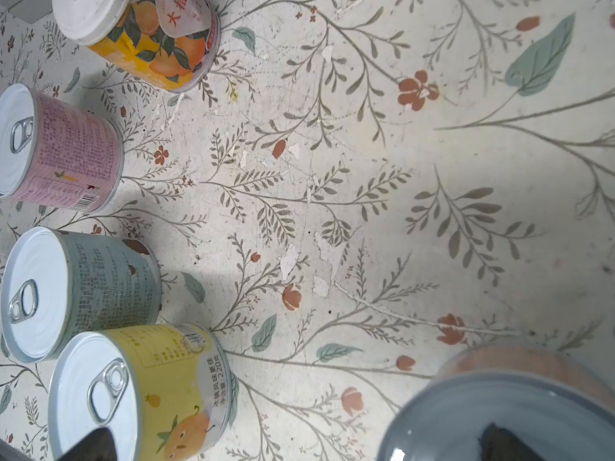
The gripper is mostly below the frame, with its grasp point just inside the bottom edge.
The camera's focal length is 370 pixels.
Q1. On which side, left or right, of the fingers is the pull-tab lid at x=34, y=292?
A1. left

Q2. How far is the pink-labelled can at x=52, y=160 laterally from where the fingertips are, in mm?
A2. left 162

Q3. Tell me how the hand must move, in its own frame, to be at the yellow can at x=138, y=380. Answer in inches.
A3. left 3; down 2; forward 3

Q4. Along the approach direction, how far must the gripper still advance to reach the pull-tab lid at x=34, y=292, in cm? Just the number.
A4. 12

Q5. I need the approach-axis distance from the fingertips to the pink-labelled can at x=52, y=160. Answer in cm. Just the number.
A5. 18

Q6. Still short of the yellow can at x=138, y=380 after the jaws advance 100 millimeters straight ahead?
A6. No

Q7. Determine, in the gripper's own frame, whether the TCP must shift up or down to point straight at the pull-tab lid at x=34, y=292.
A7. down

